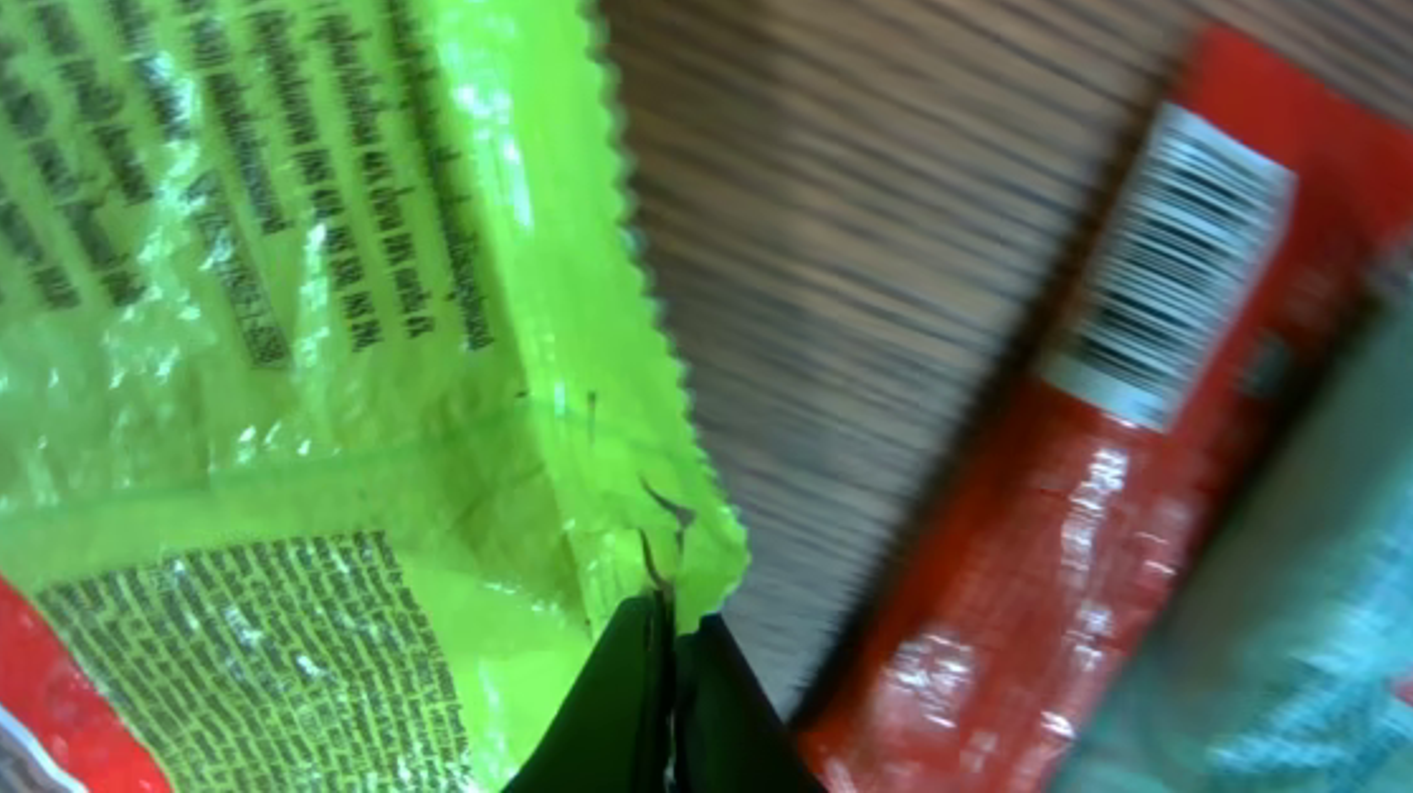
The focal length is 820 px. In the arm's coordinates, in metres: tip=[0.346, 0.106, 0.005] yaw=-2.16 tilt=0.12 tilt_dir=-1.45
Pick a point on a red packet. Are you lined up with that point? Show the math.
Red packet: pixel (1280, 186)
Spot straight below the gripper: (659, 573)
Offset right in the image ≈ 0.070 m
Offset up in the image ≈ 0.050 m
Image right, in the arm's axes = (cos(yaw), sin(yaw)) = (cos(-2.16), sin(-2.16)) = (-0.556, -0.831)
Image up, in the arm's axes = (-sin(yaw), cos(yaw)) = (0.831, -0.556)
Move = offset right * image right + offset up * image up = 0.070 * (-0.556, -0.831) + 0.050 * (0.831, -0.556) = (0.003, -0.086) m
New position = tip + move = (0.346, 0.106) + (0.003, -0.086) = (0.349, 0.020) m
Length of the move = sqrt(0.003^2 + (-0.086)^2) = 0.086 m
Lined up (within 0.02 m)? 0.086 >= 0.02, so no
